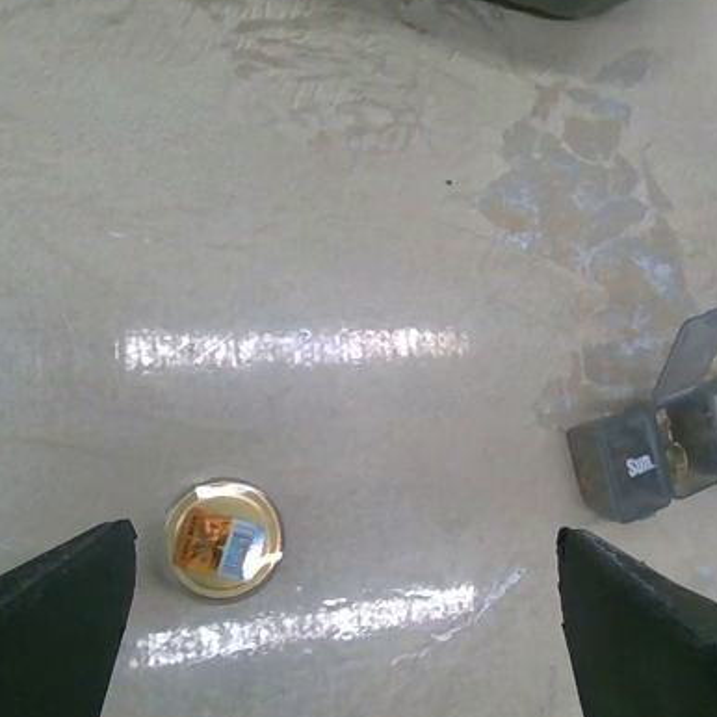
Q: Along the gripper's pointing direction, how far is the fingertip plane from the small round gold disc at (225,537) (cm)? Round it. Just the number.
A: 4
Q: How big is the sideways gap from the hand to the small round gold disc at (225,537), and which way (cm)? Round it. Just the number. Positive means left.
A: 4
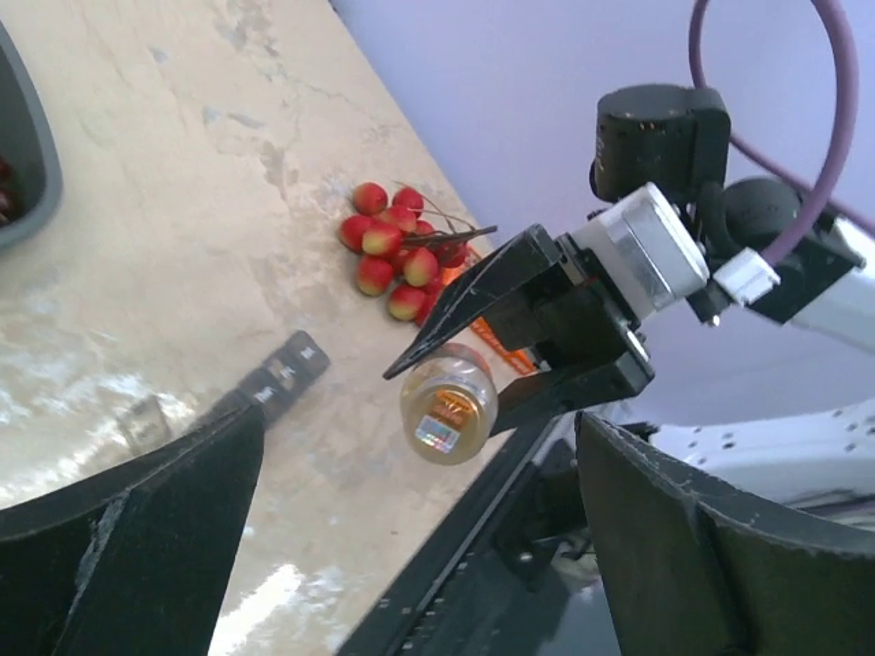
Q: Along the gripper's pointing direction, how far is the fingertip plane from the fruit tray at (29,151) (cm)? Round it. Just the number.
A: 23
Q: How big is the sideways gap from the hand to the bottle at (447,392), and which way (cm)? Round it. Just the number. Positive means left.
A: -1
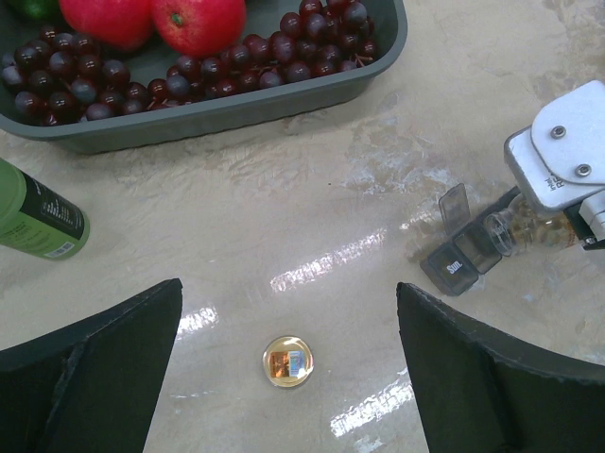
Q: Along the gripper's pointing direction, how far is the fingertip plane from the green cylindrical bottle at (43,226) (cm)? Round it. Just the number.
A: 9
Q: How big is the sideways gap from the hand to the green cylindrical bottle at (43,226), and which way (cm)? Round it. Just the number. Positive means left.
A: 17
